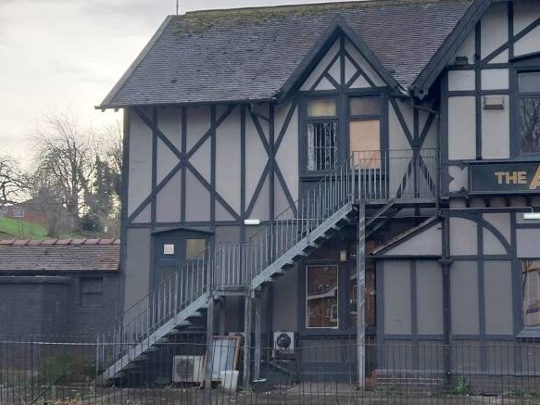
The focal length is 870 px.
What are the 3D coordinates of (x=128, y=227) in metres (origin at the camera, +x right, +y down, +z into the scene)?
(-3.58, 0.62, 22.43)

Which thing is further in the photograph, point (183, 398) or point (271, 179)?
point (271, 179)

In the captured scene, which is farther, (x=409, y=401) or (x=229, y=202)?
(x=229, y=202)

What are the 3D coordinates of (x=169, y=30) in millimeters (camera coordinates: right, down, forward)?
(-2892, -5006, 25283)

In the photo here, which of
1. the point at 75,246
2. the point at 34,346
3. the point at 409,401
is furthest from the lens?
the point at 75,246

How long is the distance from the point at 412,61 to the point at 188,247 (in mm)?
7251

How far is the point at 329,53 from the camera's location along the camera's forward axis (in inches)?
837

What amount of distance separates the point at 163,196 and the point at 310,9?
7012 mm

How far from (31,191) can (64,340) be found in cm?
4013

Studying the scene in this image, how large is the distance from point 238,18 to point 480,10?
9092 mm

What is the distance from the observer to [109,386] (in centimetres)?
1965

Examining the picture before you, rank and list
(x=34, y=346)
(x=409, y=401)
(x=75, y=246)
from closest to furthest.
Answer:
(x=409, y=401) < (x=34, y=346) < (x=75, y=246)

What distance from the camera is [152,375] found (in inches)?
820

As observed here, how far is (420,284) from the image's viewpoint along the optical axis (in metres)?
18.7

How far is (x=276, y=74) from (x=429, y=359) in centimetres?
809

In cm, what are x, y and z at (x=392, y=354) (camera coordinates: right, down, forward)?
(263, 326, 1867)

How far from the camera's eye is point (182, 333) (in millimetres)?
20030

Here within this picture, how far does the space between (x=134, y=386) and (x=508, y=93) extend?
10633mm

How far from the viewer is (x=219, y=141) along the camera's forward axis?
2191cm

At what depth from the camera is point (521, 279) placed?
17991 mm

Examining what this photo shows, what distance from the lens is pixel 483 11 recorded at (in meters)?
18.1

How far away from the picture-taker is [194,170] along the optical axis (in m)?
22.0

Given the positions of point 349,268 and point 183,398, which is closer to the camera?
point 183,398
